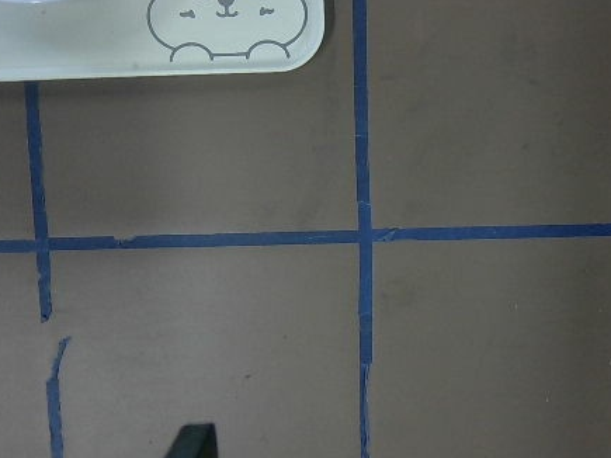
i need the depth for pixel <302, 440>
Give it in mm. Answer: Estimated at 531 mm.
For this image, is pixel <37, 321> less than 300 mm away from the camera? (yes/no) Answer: No.
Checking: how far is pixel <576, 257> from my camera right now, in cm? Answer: Close to 49.5 cm.
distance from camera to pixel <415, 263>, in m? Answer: Estimated at 0.503 m.
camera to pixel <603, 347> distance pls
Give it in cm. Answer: It's 50.5 cm away.
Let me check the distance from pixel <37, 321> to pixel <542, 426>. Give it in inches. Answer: Looks like 15.9 in.
